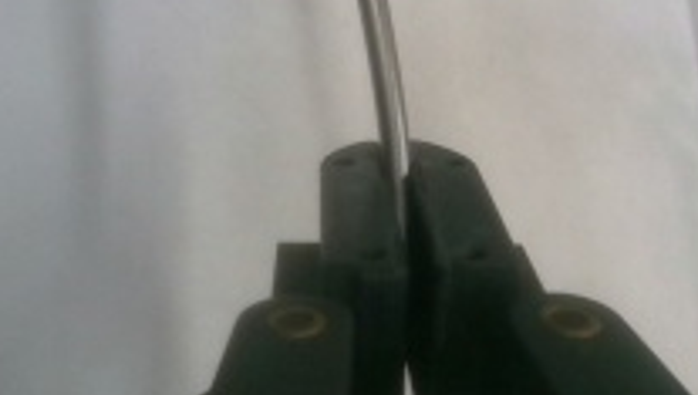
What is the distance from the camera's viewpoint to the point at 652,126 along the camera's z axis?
0.234 m

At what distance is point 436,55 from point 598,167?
0.205ft

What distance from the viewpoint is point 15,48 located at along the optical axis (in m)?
0.137

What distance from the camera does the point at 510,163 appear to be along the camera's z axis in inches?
7.80

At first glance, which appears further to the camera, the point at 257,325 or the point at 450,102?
the point at 450,102

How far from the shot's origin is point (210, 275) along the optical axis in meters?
0.149

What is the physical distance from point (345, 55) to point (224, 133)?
0.039 m

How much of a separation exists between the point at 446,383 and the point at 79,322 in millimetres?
81

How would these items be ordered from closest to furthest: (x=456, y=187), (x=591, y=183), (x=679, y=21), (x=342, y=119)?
(x=456, y=187)
(x=342, y=119)
(x=591, y=183)
(x=679, y=21)

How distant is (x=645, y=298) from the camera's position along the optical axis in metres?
0.216

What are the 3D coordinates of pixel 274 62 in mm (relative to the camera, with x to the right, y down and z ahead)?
(-17, -31, 166)

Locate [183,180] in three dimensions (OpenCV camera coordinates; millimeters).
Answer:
(-34, -4, 150)

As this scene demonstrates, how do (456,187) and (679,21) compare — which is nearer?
(456,187)

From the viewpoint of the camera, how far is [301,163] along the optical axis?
6.49 inches

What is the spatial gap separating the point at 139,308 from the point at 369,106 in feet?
0.237

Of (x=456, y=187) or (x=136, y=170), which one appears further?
(x=136, y=170)

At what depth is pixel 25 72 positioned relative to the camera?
0.137 meters

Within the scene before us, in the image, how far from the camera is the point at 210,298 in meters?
0.149

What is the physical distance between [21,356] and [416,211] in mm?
81

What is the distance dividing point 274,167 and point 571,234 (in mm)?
91

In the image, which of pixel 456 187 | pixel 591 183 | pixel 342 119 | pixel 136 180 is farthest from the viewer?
pixel 591 183

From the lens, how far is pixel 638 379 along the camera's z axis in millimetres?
64

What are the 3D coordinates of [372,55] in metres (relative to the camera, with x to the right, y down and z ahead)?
(0.006, -0.034, 0.175)
